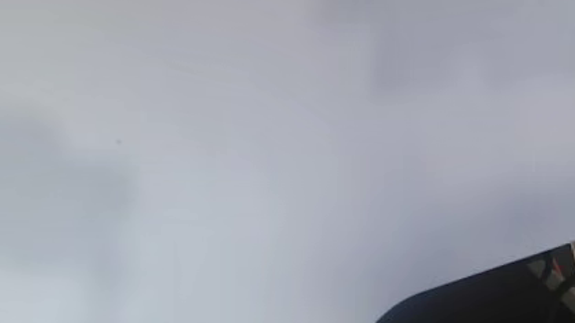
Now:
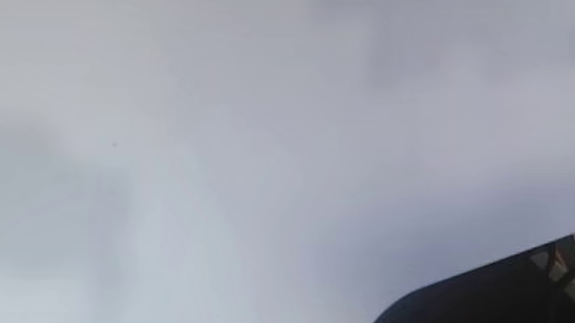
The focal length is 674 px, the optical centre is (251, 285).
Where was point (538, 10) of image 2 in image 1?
[543, 18]
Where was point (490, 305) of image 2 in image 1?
[487, 312]
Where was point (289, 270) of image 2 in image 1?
[289, 271]
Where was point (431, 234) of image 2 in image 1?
[431, 239]
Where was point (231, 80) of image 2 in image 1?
[236, 80]
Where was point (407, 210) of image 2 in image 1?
[409, 215]
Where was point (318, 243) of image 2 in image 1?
[319, 246]
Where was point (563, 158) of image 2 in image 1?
[565, 167]
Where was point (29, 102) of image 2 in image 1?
[33, 97]
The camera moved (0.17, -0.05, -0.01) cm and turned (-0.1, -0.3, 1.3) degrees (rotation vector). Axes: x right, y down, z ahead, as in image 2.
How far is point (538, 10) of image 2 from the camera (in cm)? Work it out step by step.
In image 1: (543, 18)
Lens distortion: small
With the camera's turn undone = (543, 18) rotated by (0.1, 0.3, -1.3) degrees = (541, 9)
Disparity in x = 541 - 538 = 3 px, too small to triangulate
Depth by eye ≈ 29.2 cm
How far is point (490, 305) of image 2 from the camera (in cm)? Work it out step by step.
In image 1: (487, 312)
Lens distortion: small
With the camera's turn undone = (487, 312) rotated by (0.1, 0.3, -1.3) degrees = (491, 305)
Disparity in x = 491 - 490 = 1 px, too small to triangulate
Depth by eye ≈ 53.2 cm
